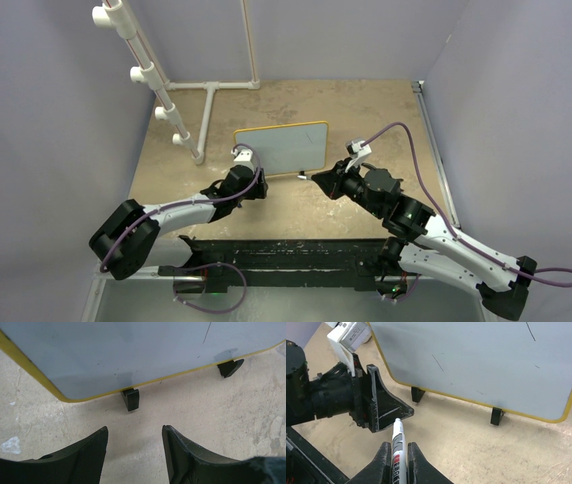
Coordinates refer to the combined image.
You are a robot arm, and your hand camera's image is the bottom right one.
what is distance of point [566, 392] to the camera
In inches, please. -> The range from the camera to point [566, 392] is 11.3 in.
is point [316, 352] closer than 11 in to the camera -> no
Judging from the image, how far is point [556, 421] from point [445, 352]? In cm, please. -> The actual distance between point [556, 421] and point [445, 352] is close to 17.6 cm.
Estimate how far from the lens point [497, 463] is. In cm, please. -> The camera sees point [497, 463] at a depth of 35.1 cm.
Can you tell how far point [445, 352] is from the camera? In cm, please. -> From the lens, point [445, 352] is about 33.6 cm away.
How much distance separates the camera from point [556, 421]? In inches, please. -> The camera is separated from point [556, 421] by 12.9 in.
